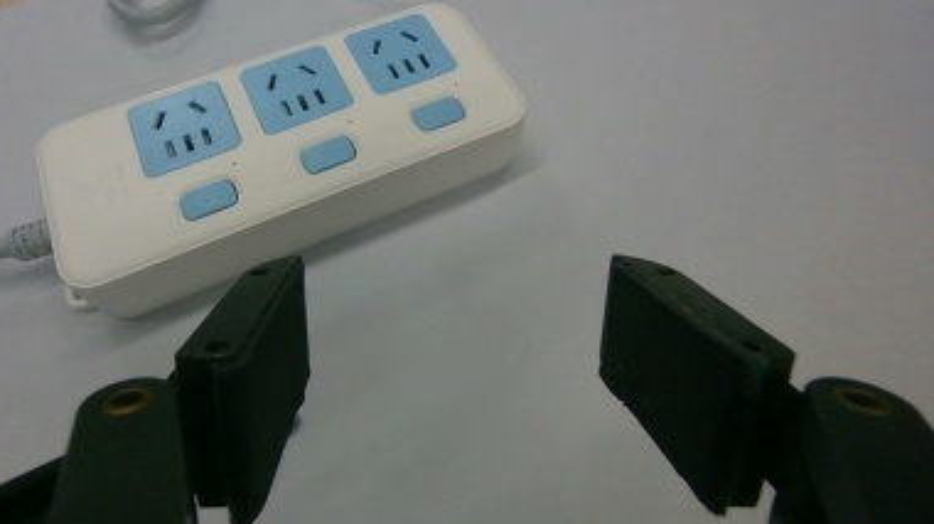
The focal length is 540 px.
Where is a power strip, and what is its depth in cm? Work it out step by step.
Location: (212, 175)
Edge pixels: (51, 236), (509, 79)
Span in the image = sqrt((509 - 51)**2 + (236 - 79)**2) = 484 px
Real span ~ 16.5 cm
Distance = focal length * real span / span in the image = 540 * 16.5 / 484 = 18.4 cm
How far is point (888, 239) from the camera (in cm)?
20.5
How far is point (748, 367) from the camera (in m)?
0.068
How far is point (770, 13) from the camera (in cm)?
26.3
